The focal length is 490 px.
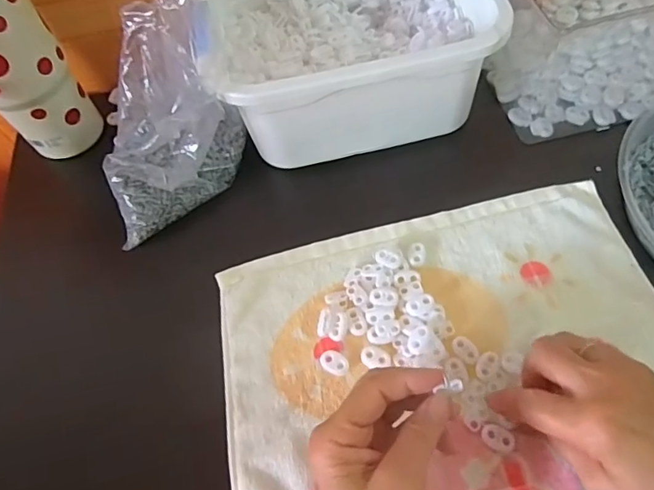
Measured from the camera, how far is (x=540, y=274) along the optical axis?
0.389 m

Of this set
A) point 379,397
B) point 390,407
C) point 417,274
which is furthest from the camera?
point 417,274

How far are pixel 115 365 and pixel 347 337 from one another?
0.249m

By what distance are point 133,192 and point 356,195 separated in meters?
0.217

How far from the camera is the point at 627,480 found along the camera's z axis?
0.857ft

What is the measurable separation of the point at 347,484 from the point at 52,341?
1.017 feet

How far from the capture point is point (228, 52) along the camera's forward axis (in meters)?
0.439

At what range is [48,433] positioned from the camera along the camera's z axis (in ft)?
1.411

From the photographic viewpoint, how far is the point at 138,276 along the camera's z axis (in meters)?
0.525

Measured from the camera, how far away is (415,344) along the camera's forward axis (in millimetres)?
363

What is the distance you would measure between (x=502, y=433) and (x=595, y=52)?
1.273ft

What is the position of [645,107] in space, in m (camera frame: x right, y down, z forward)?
(0.309, -0.133, 0.452)

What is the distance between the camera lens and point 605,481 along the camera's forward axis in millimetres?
273

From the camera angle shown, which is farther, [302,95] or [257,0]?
[257,0]

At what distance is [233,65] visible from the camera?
425 millimetres

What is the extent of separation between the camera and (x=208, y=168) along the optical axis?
461mm

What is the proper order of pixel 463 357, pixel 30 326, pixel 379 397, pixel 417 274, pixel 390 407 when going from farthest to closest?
1. pixel 30 326
2. pixel 417 274
3. pixel 463 357
4. pixel 390 407
5. pixel 379 397

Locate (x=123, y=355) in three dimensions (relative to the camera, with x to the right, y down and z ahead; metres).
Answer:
(-0.197, 0.107, 0.505)

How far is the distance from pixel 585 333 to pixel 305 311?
21.4 cm

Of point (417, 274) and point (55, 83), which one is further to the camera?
point (55, 83)

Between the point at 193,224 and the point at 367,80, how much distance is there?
22.7 centimetres

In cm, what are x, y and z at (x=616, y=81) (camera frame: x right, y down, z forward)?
(28.9, -16.3, 46.6)

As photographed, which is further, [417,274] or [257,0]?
[257,0]
